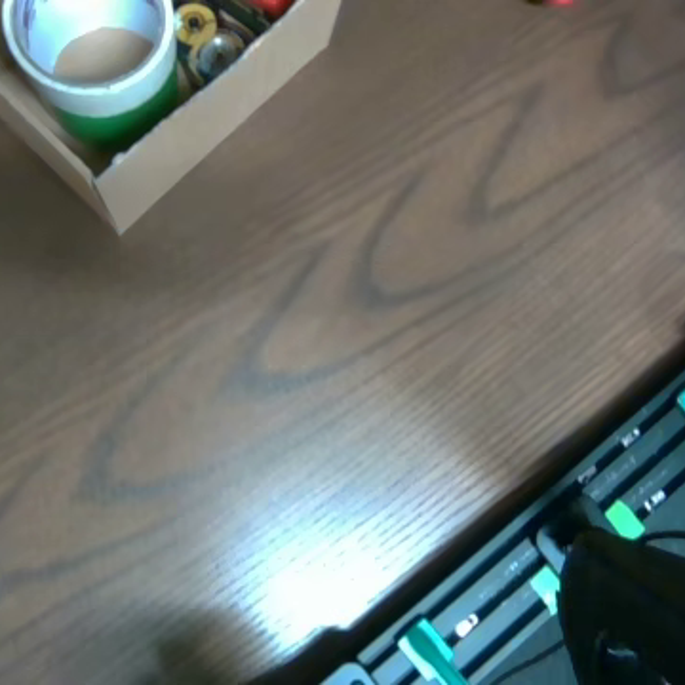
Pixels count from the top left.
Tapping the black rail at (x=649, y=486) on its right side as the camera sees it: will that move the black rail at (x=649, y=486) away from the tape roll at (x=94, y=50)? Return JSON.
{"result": "no"}
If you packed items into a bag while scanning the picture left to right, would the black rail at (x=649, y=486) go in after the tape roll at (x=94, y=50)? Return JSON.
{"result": "yes"}
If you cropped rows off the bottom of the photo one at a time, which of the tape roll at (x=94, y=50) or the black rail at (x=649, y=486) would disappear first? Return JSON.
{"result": "the black rail"}
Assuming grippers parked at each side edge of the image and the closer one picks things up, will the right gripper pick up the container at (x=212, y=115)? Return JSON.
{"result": "no"}
